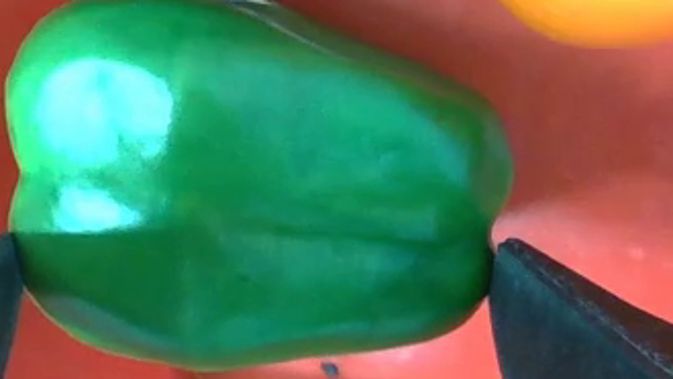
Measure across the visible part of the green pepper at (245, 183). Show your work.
True span: about 8.6 cm
Opposite edges: (19, 183), (508, 183)
Span in pixels = 508 - 19 = 489 px
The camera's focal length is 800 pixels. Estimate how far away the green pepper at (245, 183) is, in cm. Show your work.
Depth = focal length * true span / span in pixels = 800 * 8.6 / 489 = 14.1 cm
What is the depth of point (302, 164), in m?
0.13
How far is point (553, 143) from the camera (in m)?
0.17
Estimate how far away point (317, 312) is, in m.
0.13
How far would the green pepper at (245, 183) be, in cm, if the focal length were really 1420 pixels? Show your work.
Depth = focal length * true span / span in pixels = 1420 * 8.6 / 489 = 25.0 cm
